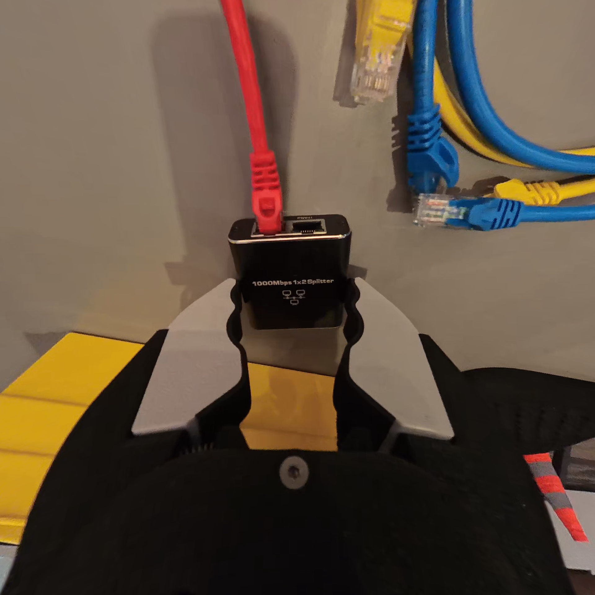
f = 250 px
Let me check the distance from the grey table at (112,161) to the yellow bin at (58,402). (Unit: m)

0.135m

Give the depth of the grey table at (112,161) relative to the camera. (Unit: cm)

10.4cm

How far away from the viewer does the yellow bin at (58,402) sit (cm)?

14.0cm

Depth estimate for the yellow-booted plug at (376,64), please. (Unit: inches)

2.7in

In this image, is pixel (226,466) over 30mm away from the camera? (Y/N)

Y

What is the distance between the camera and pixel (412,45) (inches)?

2.9in

